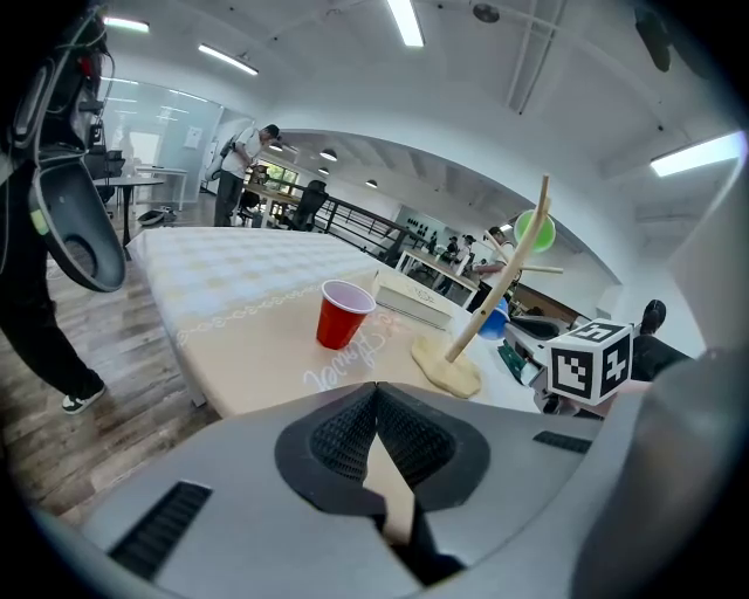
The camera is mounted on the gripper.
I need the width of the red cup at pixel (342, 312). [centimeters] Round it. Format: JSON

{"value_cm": 6}

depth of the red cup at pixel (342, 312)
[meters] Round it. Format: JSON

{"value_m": 0.20}

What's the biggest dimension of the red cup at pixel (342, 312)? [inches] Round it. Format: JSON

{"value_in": 4}

